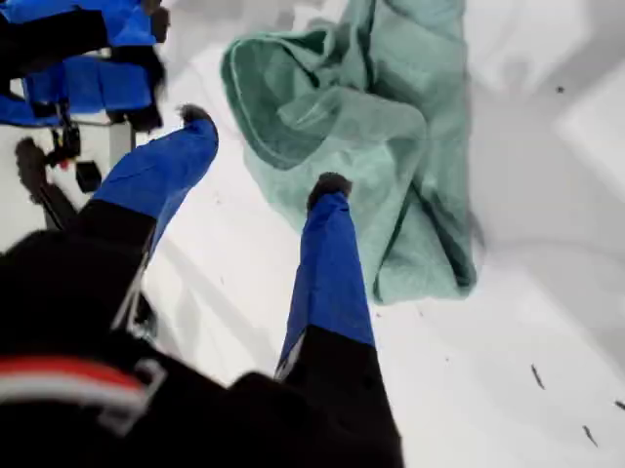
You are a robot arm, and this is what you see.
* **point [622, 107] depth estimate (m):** 0.209
